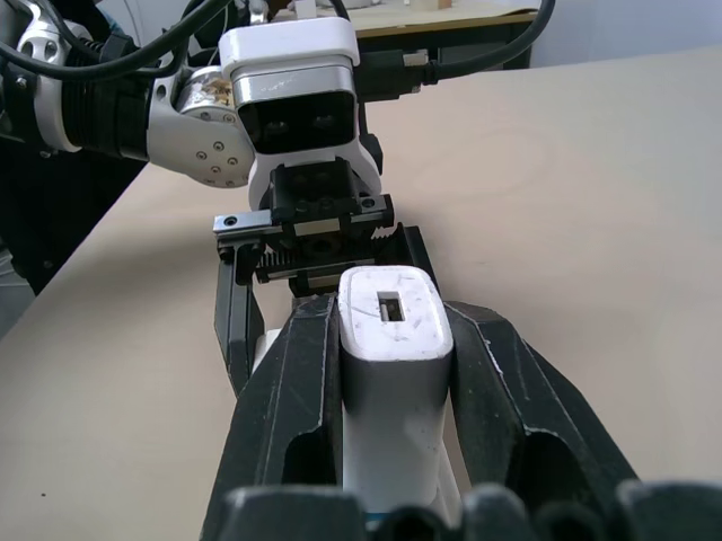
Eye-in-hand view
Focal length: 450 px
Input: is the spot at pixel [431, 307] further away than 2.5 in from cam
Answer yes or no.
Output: Yes
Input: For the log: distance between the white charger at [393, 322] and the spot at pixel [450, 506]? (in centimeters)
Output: 5.0 cm
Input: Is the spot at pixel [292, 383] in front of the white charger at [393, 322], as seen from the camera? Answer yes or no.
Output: Yes
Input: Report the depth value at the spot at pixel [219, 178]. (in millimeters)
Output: 270 mm
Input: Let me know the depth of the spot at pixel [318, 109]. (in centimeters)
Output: 15.2 cm
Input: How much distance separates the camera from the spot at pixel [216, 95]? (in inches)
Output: 9.7 in
